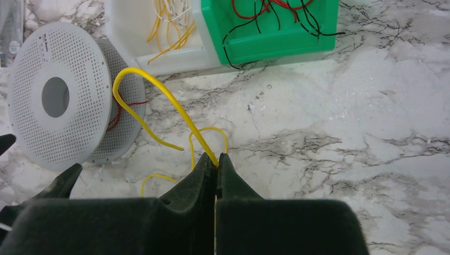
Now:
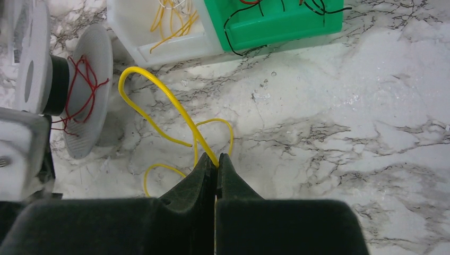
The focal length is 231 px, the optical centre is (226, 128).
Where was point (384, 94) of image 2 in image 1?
[373, 108]
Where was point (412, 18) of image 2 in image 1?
[398, 39]
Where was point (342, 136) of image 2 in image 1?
[334, 147]
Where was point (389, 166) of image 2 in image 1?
[377, 175]
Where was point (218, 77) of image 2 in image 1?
[215, 88]
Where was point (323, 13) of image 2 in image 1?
[318, 34]
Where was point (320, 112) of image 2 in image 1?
[313, 125]
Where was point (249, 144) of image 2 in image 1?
[245, 154]
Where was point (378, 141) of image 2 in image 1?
[367, 152]
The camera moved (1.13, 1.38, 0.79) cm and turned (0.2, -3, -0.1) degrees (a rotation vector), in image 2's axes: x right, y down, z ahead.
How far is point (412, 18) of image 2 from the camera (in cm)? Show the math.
Same point in image 1: (398, 39)
Lens distortion: small
With the camera's turn undone = (398, 39) rotated by (-0.2, 3, 0.1) degrees = (417, 37)
Disparity in y = 37 − 18 = 19 px
Pixels from centre = 37 − 128 = -91 px
Depth = (focal length × move down − pixels from centre × move ahead) / disparity = (231 × 1.38 − (-91) × 0.79) / 19 = (318.78 − (-71.89)) / 19 = 390.67 / 19 = 20.6 cm
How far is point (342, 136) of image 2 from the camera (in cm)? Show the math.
Same point in image 1: (334, 147)
Lens distortion: small
With the camera's turn undone = (334, 147) rotated by (-0.2, 3, 0.1) degrees = (349, 149)
Disparity in y = 149 − 136 = 13 px
Pixels from centre = 149 − 128 = 21 px
Depth = (focal length × move down − pixels from centre × move ahead) / disparity = (231 × 1.38 − 21 × 0.79) / 13 = (318.78 − 16.59) / 13 = 302.19 / 13 = 23.2 cm
